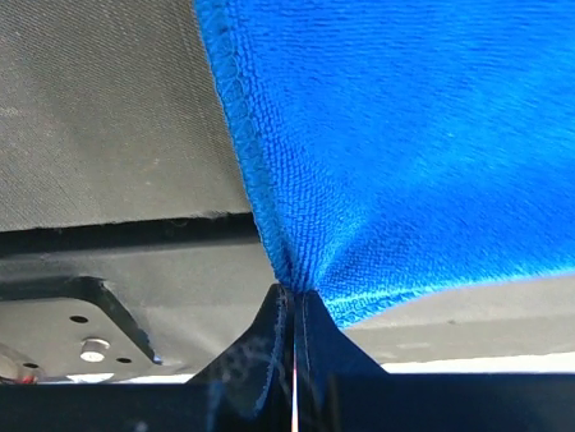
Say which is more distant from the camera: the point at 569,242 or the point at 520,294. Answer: point at 520,294
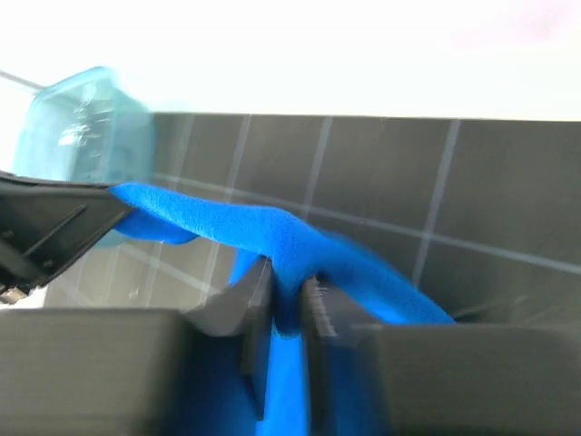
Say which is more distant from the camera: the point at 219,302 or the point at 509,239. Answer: point at 509,239
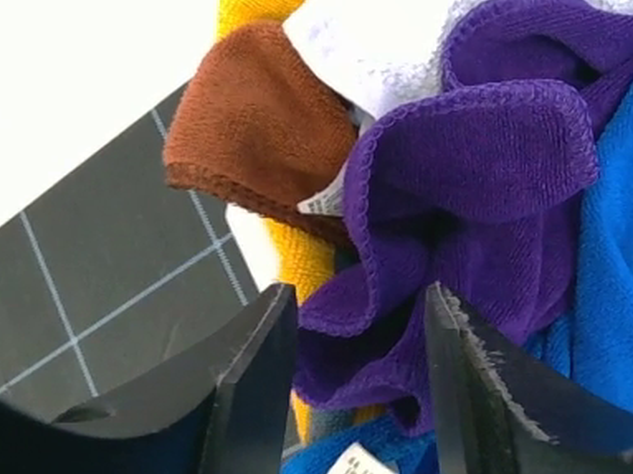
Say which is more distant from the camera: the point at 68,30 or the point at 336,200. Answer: point at 68,30
